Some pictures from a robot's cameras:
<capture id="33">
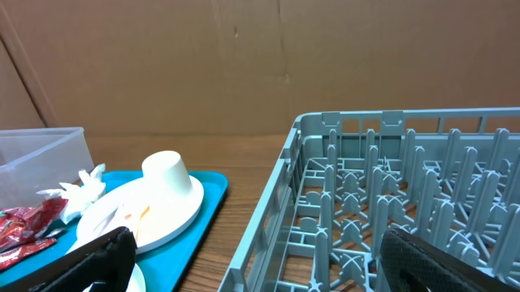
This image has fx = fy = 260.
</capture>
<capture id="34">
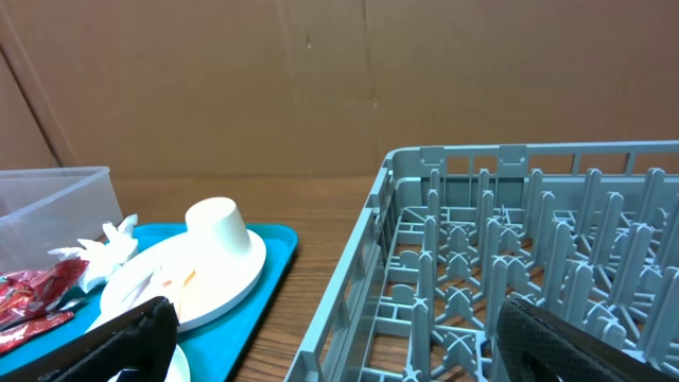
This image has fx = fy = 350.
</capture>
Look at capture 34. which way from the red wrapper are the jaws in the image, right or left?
right
